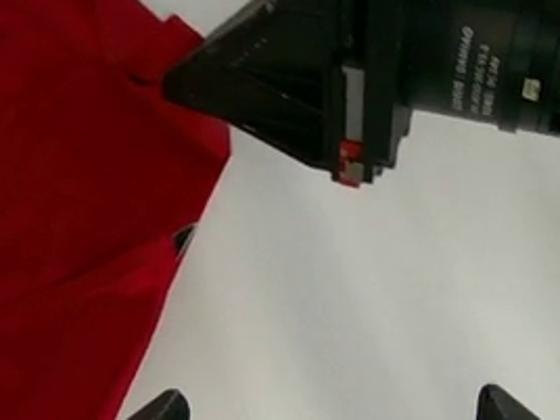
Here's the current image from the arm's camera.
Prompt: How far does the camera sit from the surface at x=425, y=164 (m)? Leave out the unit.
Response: 0.529

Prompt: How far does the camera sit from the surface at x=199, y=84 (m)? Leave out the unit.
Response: 0.319

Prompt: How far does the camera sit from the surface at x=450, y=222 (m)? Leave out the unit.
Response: 0.526

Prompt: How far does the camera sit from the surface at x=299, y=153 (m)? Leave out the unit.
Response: 0.316

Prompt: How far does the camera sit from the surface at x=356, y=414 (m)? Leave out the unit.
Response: 0.454

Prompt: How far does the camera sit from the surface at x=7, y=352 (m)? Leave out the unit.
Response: 0.371

